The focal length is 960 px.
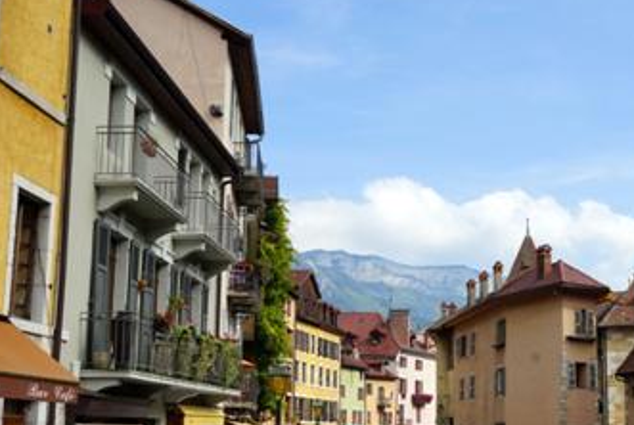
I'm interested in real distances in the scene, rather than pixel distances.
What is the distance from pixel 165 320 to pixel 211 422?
4846mm

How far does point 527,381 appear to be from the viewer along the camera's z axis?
44781 millimetres

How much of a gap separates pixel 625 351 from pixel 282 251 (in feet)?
89.8

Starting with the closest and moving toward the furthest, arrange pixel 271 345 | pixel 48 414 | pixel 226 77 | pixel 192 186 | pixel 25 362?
1. pixel 25 362
2. pixel 48 414
3. pixel 192 186
4. pixel 226 77
5. pixel 271 345

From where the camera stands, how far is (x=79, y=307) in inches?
646

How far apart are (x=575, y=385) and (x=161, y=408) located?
26.5 metres

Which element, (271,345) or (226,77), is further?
(271,345)

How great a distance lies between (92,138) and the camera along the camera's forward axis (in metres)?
16.9

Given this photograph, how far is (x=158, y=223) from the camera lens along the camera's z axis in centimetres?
1970

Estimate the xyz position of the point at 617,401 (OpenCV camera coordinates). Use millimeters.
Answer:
(18244, 11436, 56673)

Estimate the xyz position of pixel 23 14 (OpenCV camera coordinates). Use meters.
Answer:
(-4.23, -2.86, 14.43)

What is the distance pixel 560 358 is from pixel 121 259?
1128 inches

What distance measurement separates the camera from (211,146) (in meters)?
24.3

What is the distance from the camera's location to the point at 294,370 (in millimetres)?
61929

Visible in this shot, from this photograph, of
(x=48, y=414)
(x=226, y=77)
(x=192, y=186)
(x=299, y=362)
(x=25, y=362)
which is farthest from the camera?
(x=299, y=362)

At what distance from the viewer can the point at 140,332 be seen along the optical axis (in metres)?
18.1

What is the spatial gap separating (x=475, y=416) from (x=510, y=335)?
6882mm

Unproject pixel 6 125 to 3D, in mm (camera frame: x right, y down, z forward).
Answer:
(-4323, -1204, 13838)

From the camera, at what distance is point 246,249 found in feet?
107

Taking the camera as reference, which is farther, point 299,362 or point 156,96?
point 299,362

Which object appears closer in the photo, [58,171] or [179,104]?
[58,171]

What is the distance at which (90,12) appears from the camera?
16239mm

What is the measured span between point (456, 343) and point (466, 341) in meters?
2.27
